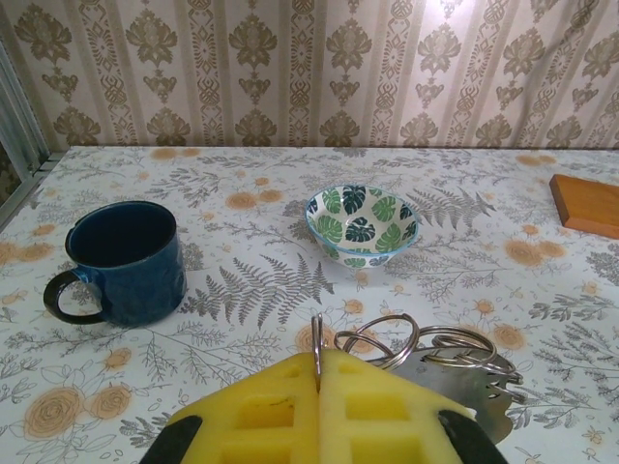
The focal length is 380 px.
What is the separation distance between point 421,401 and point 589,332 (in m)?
0.411

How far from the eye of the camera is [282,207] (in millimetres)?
507

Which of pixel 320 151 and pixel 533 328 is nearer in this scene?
pixel 533 328

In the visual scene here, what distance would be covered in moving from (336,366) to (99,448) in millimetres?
279

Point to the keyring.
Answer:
(389, 338)

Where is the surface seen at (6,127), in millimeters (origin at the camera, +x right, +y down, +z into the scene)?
(-453, -156, 551)

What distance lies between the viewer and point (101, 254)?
1.109ft

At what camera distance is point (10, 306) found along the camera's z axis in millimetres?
359

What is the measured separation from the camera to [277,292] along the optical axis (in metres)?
0.394

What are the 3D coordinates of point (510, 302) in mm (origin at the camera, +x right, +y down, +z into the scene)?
(211, 74, 401)

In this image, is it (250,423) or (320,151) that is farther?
(320,151)

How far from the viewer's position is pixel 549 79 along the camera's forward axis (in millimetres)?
623

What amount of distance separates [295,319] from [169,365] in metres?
0.120

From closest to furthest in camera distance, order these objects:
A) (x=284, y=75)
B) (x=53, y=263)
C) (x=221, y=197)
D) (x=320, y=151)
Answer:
(x=53, y=263) → (x=221, y=197) → (x=284, y=75) → (x=320, y=151)

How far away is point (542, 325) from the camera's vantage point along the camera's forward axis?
380 millimetres

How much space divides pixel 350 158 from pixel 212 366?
0.410 m

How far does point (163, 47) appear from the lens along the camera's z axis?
53.7 cm

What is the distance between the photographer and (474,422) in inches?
2.38
